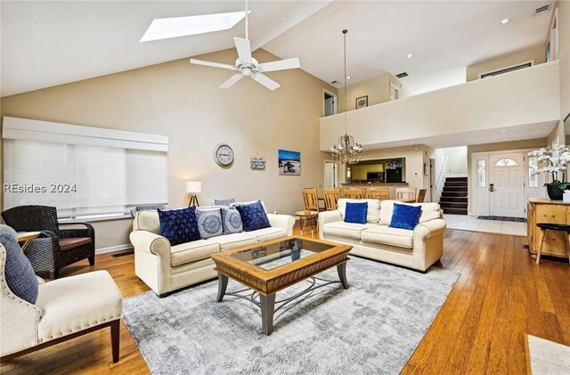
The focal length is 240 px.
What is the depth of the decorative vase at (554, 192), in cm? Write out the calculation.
Opposite edges: (546, 191), (563, 191)
Physical size ≈ 26.4 cm
Size in pixels = 563 - 546 = 17 px
Distance = focal length · physical size / size in pixels = 240 · 26.4 / 17 = 372.7 cm
